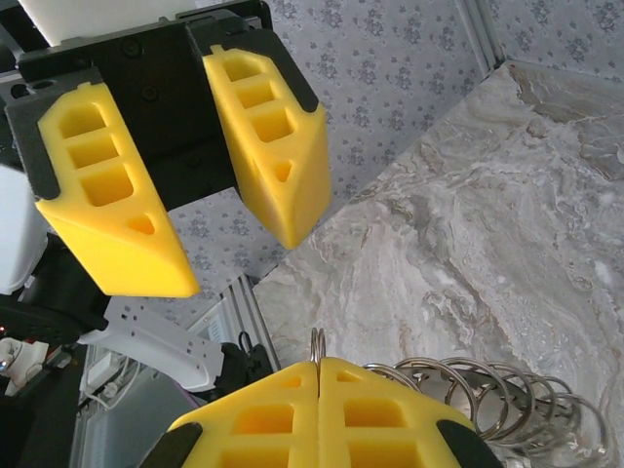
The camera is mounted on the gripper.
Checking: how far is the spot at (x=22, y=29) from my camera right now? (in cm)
18.3 centimeters
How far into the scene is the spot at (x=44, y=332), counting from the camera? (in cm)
39.3 centimeters
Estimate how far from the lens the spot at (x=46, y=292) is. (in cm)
38.5 centimeters
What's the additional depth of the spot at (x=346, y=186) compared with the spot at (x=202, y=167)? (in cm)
71.3 centimeters
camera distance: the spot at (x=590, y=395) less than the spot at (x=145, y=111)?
nope
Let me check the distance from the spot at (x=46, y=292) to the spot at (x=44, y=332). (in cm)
4.6 centimeters
